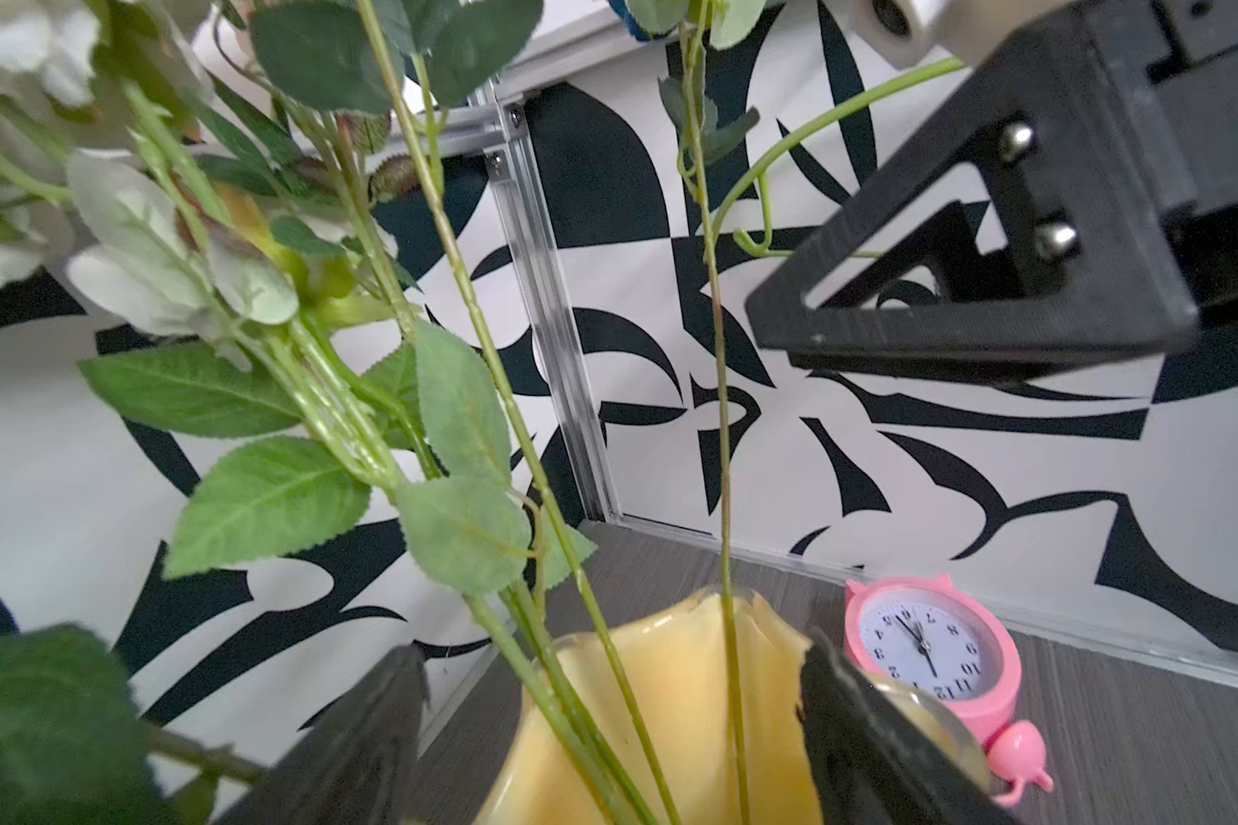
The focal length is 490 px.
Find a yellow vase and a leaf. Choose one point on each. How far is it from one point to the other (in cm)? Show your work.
Yellow vase: pixel (539, 808), depth ≈ 15.2 cm
Leaf: pixel (278, 498), depth ≈ 12.7 cm
Offset in the image plane ≈ 11.6 cm
Depth offset = 15.2 − 12.7 = 2.5 cm
Distance = √(offset in the image plane² + depth offset²) = √(11.6² + 2.5²) = 11.9 cm
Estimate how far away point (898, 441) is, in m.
0.422
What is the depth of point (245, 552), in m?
0.120
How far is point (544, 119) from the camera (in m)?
0.457
